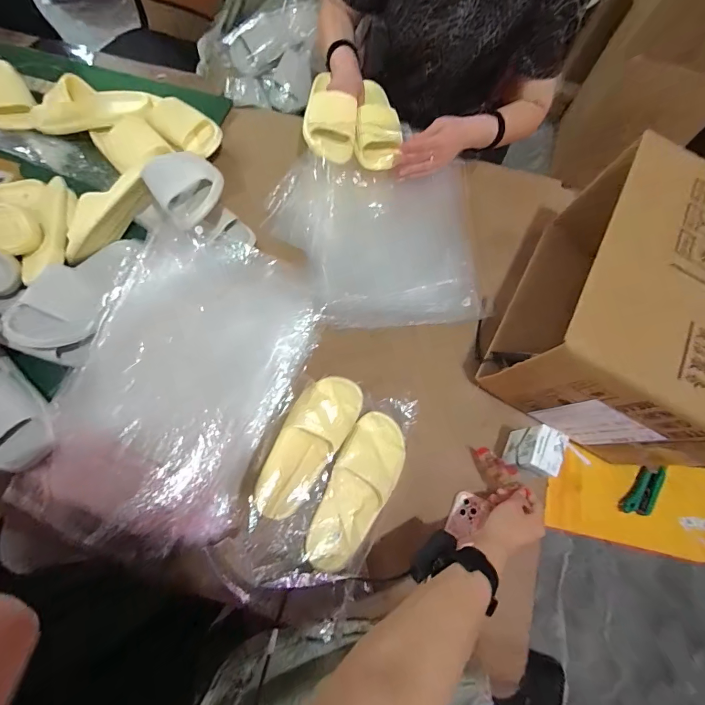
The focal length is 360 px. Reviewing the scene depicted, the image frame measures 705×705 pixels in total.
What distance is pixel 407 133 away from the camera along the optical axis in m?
0.695

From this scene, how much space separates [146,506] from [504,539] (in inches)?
18.93

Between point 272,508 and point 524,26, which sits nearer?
point 272,508

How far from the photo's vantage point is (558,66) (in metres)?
0.686

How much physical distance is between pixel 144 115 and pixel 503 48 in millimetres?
723

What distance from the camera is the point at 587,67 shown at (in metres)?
1.493

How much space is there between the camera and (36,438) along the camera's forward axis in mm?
540

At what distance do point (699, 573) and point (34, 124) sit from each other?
2.126m

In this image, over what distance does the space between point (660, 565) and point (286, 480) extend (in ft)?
4.447

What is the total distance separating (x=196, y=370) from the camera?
1.843ft

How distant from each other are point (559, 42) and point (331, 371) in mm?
734

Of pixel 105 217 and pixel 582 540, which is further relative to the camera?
pixel 582 540

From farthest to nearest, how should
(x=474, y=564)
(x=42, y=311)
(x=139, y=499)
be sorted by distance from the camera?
(x=42, y=311) → (x=139, y=499) → (x=474, y=564)

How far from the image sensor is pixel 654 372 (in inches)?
16.00

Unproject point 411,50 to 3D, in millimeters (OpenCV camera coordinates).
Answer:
(121, -622, 740)

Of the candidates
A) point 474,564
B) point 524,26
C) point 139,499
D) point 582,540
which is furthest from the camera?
point 582,540

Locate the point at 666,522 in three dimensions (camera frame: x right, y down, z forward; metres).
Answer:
(0.501, 0.271, 0.574)

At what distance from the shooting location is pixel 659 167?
1.584ft

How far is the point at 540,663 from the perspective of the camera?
715mm

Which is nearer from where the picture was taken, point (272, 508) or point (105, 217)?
point (272, 508)

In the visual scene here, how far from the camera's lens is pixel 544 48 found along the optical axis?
0.670m

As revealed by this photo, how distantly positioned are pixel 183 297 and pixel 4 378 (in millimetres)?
282

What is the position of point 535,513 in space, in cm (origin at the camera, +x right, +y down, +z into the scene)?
(25.7, 22.6, 50.4)
